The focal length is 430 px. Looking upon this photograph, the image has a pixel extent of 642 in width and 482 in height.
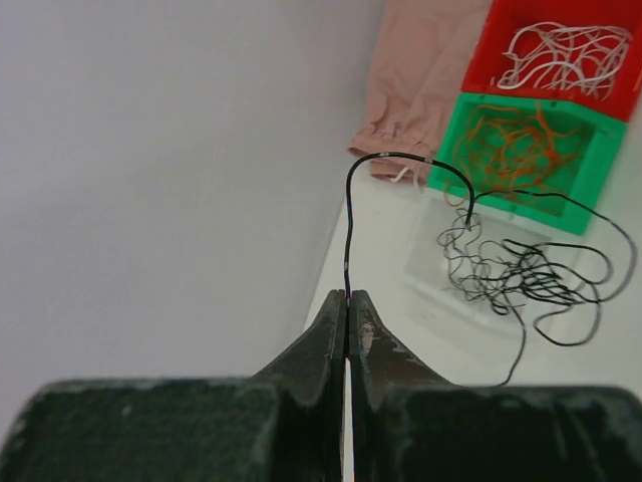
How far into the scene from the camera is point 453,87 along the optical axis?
553 mm

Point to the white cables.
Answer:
(570, 55)

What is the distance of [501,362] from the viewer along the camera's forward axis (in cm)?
50.2

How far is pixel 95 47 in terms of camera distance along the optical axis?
1.754 feet

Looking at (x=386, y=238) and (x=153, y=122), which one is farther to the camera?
(x=386, y=238)

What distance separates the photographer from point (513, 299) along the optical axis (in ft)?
1.623

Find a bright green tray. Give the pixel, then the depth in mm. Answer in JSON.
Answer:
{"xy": [590, 166], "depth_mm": 416}

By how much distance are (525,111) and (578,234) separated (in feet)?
0.467

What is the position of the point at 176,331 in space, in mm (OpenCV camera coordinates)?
(-223, 141, 688)

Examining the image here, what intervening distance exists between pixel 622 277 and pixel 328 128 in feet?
1.615

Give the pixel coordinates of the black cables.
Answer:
(525, 276)

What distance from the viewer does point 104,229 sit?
0.594 m

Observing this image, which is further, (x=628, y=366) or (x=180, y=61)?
(x=180, y=61)

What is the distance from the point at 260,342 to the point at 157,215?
0.967 ft

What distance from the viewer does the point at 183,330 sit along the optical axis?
2.281 feet

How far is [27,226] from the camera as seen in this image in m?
0.547

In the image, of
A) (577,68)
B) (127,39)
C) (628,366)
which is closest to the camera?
(628,366)

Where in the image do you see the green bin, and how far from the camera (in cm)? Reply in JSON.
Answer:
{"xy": [525, 209], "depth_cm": 42.8}

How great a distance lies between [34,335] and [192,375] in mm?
233

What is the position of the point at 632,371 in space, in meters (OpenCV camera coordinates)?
(0.304, 0.127, 0.396)

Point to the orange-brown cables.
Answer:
(515, 141)

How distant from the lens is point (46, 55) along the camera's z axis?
512 millimetres
